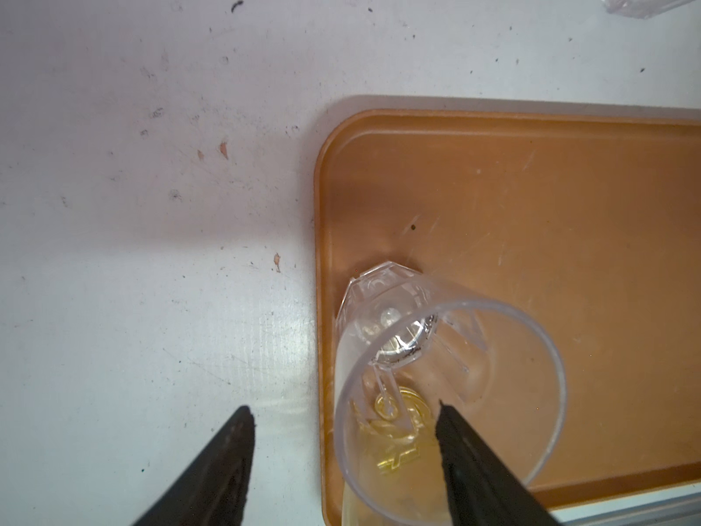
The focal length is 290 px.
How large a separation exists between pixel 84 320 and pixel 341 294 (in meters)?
0.14

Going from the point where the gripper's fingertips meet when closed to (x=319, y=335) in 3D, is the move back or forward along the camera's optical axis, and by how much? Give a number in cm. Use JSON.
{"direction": "forward", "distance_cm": 8.7}

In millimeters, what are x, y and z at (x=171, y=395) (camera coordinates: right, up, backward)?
(-110, -75, -180)

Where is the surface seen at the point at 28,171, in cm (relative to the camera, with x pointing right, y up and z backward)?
(-16.0, 4.2, -14.3)

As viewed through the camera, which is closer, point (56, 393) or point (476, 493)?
point (476, 493)

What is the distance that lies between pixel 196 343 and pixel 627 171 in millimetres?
293

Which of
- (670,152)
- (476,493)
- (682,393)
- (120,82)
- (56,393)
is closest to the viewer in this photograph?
(476,493)

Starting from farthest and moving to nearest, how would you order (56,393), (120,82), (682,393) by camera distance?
(682,393), (56,393), (120,82)

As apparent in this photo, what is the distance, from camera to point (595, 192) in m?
0.20

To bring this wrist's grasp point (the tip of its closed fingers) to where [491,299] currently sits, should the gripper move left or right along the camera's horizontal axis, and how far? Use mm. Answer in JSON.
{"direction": "right", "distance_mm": 96}

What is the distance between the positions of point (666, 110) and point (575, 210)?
8.5cm

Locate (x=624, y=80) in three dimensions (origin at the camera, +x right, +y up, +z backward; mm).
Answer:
(172, 107, -185)

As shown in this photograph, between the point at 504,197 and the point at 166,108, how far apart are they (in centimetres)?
19.6

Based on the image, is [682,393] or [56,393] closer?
[56,393]

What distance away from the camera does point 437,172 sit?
6.85 inches

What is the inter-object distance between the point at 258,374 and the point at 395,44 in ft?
0.65

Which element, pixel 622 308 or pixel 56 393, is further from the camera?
pixel 622 308

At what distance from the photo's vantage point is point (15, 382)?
16.3 centimetres

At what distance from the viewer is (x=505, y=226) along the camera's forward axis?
0.19 metres

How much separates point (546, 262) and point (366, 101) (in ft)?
0.50

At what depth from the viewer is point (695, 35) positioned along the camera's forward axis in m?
0.19

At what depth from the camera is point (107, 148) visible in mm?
147

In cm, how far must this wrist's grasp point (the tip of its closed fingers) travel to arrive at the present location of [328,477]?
14.5

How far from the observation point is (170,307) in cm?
16.8

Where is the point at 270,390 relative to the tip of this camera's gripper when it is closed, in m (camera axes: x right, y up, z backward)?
(-0.049, -0.027, -0.095)

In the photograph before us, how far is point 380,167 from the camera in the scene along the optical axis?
168 mm

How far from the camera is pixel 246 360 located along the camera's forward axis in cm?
18.3
